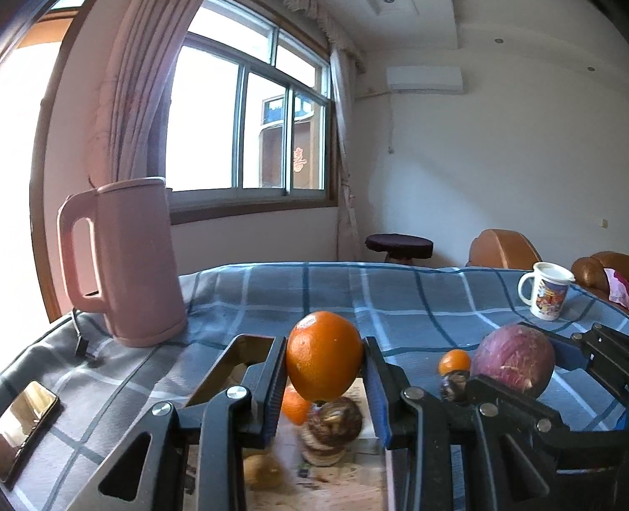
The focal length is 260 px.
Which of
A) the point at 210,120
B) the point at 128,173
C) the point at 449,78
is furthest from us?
the point at 449,78

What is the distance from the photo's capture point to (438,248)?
2.394 m

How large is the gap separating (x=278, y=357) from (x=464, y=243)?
2627 millimetres

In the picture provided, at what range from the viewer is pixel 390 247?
2.102m

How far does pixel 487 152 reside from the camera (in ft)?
6.336

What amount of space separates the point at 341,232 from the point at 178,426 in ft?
8.406

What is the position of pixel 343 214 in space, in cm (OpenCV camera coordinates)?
(28.6, -41.4, 254.6)

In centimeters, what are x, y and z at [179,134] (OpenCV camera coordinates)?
(-68.6, -63.0, 107.2)

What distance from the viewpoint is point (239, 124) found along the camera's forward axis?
1.383 meters

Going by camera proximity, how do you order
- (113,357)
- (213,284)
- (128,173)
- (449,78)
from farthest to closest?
(449,78)
(128,173)
(213,284)
(113,357)

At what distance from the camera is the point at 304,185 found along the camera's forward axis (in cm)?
224.1

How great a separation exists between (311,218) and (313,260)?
369mm

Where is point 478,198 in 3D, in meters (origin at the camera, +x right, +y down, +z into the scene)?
(1.583, -0.593, 2.084)

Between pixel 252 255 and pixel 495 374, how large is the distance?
155.6 centimetres

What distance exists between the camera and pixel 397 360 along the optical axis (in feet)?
0.906

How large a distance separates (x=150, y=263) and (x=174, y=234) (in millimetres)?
886

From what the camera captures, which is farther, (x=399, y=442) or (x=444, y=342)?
(x=444, y=342)

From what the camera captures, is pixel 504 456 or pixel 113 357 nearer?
pixel 504 456

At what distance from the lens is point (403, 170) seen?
7.955 ft

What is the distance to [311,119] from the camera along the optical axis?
2.197 meters

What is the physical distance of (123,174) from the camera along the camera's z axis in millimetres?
710

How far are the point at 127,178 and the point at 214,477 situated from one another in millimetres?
1013
